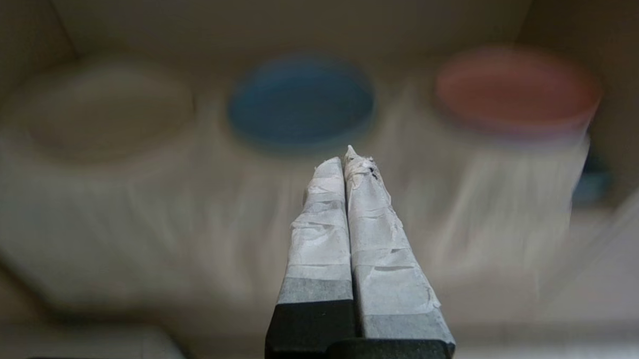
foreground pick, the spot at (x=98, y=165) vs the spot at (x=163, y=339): the spot at (x=98, y=165)
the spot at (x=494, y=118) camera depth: 42 centimeters
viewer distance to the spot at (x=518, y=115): 43 centimeters
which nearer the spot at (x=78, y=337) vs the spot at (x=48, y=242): the spot at (x=48, y=242)
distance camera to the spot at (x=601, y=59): 46 centimeters
